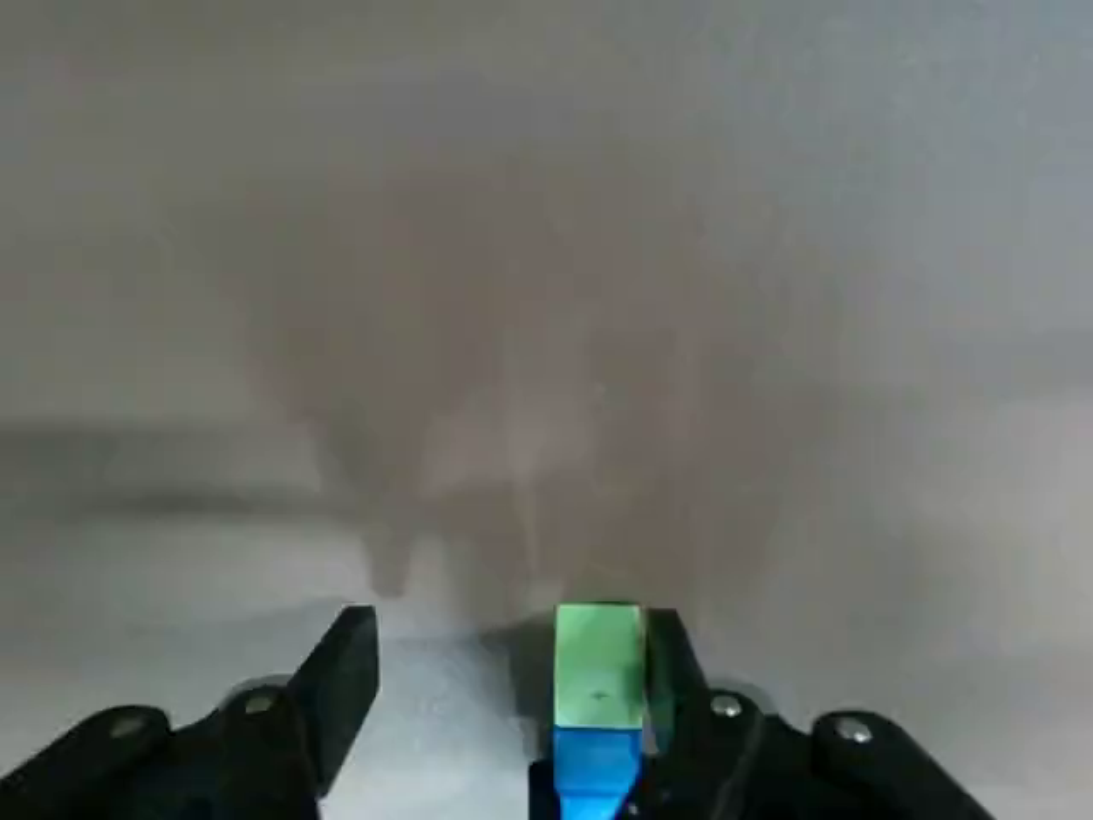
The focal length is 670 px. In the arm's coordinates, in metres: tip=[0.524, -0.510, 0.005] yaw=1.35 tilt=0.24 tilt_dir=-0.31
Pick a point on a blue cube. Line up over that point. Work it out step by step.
Blue cube: pixel (596, 767)
Spot straight below the gripper: (515, 627)
Error right in the image ≈ 0.020 m
Error up in the image ≈ -0.023 m
Image right, in the arm's axes = (cos(yaw), sin(yaw)) = (cos(1.35), sin(1.35)) = (0.219, 0.976)
Image up, in the arm's axes = (-sin(yaw), cos(yaw)) = (-0.976, 0.219)
Move = error right × image right + error up × image up = 0.020 × (0.219, 0.976) + (-0.023) × (-0.976, 0.219) = (0.027, 0.014) m
Goal = tip + move = (0.524, -0.510) + (0.027, 0.014) = (0.551, -0.496) m
Length of the move = √(0.027² + 0.014²) = 0.030 m
Lined up before the move (within 0.02 m)? 0.030 ≥ 0.02, so no
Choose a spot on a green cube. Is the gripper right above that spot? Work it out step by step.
Green cube: pixel (600, 663)
Spot straight below the gripper: (515, 627)
Error right in the image ≈ 0.020 m
Error up in the image ≈ -0.004 m
Image right, in the arm's axes = (cos(yaw), sin(yaw)) = (cos(1.35), sin(1.35)) = (0.219, 0.976)
Image up, in the arm's axes = (-sin(yaw), cos(yaw)) = (-0.976, 0.219)
Move = error right × image right + error up × image up = 0.020 × (0.219, 0.976) + (-0.004) × (-0.976, 0.219) = (0.008, 0.019) m
Goal = tip + move = (0.524, -0.510) + (0.008, 0.019) = (0.532, -0.491) m
Length of the move = √(0.008² + 0.019²) = 0.021 m
Lined up (within 0.02 m)? 0.021 ≥ 0.02, so no
